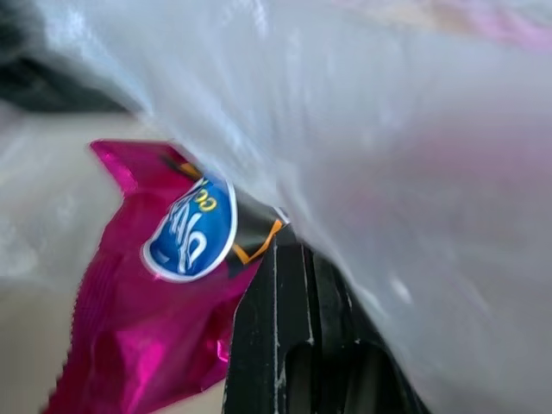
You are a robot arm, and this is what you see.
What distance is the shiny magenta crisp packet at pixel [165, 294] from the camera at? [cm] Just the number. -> 9.5
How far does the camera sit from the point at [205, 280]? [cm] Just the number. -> 10.6
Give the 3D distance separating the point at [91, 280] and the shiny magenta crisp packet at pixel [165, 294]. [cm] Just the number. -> 2.0
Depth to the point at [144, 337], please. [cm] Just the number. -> 8.3
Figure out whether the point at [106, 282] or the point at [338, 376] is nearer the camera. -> point at [338, 376]
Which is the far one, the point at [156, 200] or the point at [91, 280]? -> point at [156, 200]
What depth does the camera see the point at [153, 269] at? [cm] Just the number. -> 10.1
